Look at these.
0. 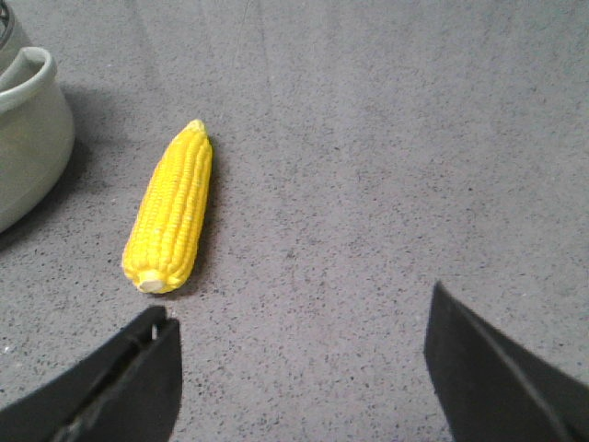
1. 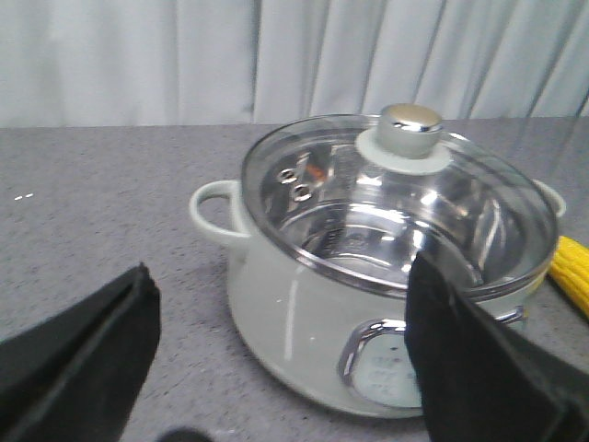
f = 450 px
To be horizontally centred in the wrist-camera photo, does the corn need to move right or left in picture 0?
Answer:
right
